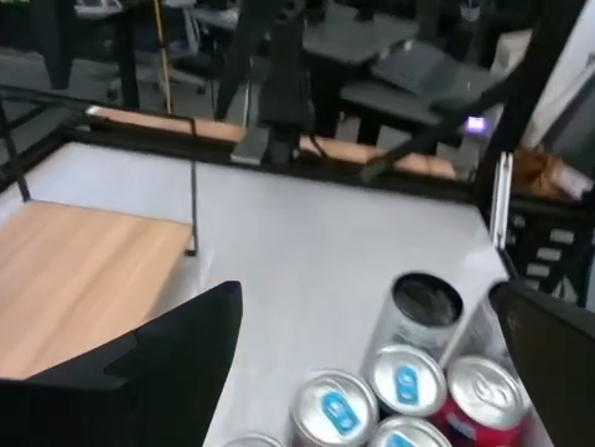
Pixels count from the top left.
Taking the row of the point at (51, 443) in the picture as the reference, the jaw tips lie above it.
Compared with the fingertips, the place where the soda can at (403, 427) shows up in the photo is lower.
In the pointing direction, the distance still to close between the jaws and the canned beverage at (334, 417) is 8.6 centimeters.
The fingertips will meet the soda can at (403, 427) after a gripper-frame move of 3.2 centimeters right, 13.2 centimeters down and 8.1 centimeters forward.
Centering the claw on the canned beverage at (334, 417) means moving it 0.9 centimeters left and 13.0 centimeters down.
